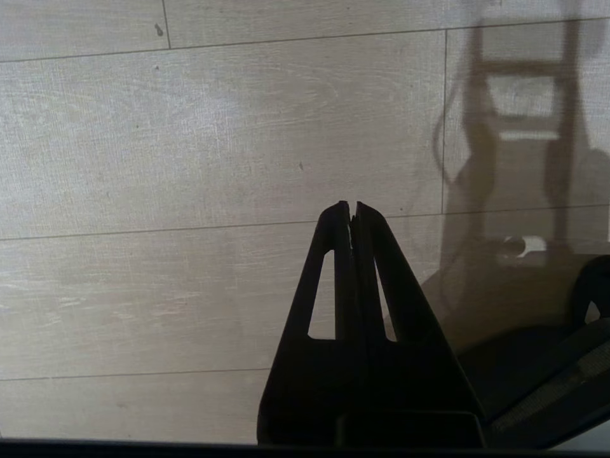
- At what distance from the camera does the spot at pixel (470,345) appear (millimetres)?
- 523 millimetres.
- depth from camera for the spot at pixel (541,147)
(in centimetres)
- 45 centimetres.
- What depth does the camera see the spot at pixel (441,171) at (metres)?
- 0.46 metres.
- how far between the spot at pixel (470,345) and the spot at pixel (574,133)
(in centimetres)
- 28 centimetres.
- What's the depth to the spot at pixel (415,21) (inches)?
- 16 inches.
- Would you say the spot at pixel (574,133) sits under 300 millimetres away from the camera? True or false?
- False.
